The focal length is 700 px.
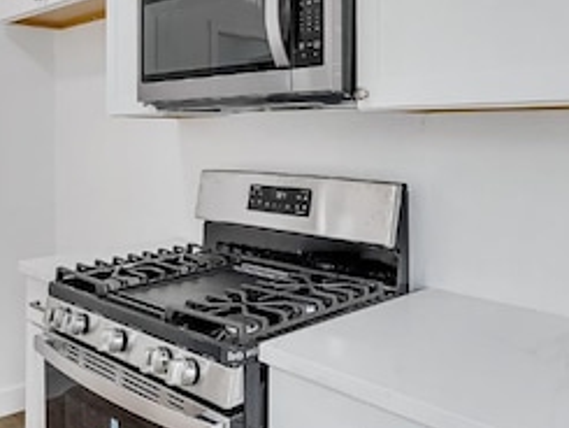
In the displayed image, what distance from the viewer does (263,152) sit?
2.34 m

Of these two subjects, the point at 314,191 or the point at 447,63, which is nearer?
the point at 447,63

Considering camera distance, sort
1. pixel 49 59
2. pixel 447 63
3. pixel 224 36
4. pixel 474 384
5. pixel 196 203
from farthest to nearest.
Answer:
pixel 49 59 → pixel 196 203 → pixel 224 36 → pixel 447 63 → pixel 474 384

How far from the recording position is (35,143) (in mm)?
3274

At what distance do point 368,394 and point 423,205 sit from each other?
784 mm

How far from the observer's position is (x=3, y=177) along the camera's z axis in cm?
316

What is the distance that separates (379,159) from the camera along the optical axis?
200 centimetres

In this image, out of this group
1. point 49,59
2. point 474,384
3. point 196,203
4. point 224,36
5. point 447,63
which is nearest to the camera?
point 474,384

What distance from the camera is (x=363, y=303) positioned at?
68.6 inches

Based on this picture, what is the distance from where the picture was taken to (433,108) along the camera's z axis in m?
1.52

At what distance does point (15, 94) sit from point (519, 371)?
8.65 feet

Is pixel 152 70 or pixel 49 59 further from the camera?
pixel 49 59

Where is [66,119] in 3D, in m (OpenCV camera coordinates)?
(-1.06, -0.46, 3.27)

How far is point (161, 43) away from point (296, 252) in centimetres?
74

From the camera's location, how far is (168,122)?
269 cm

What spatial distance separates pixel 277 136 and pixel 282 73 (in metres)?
0.61

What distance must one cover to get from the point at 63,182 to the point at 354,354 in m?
2.33

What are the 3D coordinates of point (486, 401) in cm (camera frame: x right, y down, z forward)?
(31, 29, 117)

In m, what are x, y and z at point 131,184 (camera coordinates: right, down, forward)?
(-0.66, -0.13, 2.91)

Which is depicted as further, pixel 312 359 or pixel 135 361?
pixel 135 361

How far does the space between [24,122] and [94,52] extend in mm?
519

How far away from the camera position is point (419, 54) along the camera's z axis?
59.5 inches

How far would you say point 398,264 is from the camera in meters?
1.89
